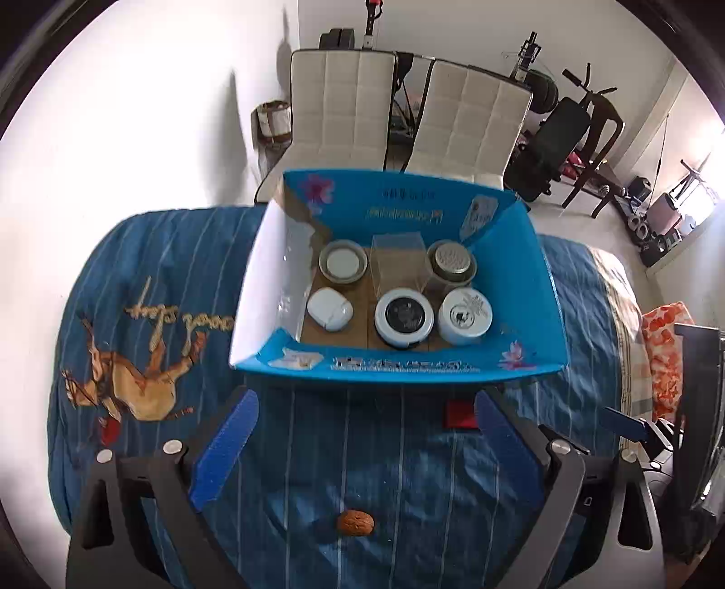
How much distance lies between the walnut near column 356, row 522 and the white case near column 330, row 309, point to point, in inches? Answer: roughly 10.0 in
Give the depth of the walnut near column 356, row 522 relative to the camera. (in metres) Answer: roughly 0.238 m
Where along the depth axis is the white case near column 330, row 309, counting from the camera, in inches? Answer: roughly 13.2 in
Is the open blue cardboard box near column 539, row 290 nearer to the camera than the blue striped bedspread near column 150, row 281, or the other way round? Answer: the open blue cardboard box
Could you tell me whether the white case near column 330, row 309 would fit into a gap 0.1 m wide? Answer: yes
